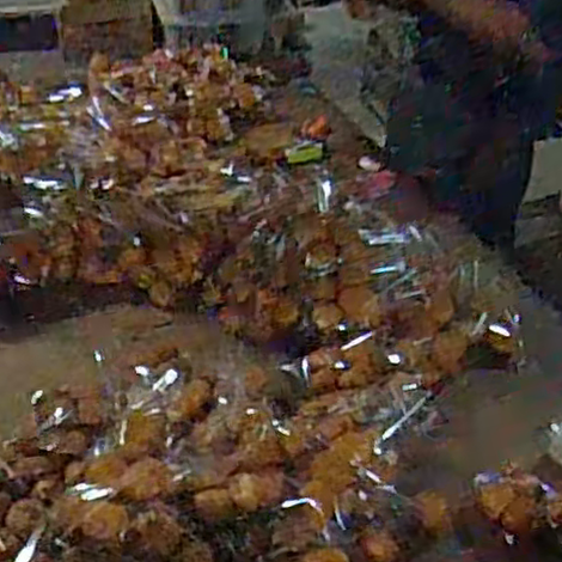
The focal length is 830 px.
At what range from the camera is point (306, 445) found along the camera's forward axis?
96.6 cm

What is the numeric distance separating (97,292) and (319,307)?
0.370 metres

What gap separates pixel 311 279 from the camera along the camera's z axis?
4.118ft

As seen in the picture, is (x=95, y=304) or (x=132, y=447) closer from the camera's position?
(x=132, y=447)

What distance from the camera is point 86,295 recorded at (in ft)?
4.372

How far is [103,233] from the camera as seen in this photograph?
1402mm

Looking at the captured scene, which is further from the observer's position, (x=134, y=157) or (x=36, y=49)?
(x=36, y=49)

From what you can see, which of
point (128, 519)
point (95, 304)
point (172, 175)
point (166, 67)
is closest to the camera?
point (128, 519)

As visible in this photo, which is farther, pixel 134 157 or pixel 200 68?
pixel 200 68

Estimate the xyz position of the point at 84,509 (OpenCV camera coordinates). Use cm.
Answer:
(-20.3, 23.4, 81.8)

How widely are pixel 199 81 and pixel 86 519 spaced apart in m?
1.454

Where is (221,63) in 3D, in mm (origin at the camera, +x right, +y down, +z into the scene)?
(-154, -534, 2203)

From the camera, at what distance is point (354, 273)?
1.223m

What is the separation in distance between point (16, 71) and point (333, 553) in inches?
63.52

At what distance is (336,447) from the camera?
3.127 ft

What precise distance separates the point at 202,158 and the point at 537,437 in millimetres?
997

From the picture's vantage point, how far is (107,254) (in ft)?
4.549

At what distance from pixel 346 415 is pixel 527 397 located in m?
0.274

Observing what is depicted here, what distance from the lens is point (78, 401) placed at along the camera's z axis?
1.005 meters

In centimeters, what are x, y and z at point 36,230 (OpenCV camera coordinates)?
(-40.7, -8.1, 138.8)

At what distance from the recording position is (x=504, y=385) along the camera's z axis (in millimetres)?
1139

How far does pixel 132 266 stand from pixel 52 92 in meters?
0.824

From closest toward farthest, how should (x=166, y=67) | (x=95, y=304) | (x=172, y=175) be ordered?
1. (x=95, y=304)
2. (x=172, y=175)
3. (x=166, y=67)
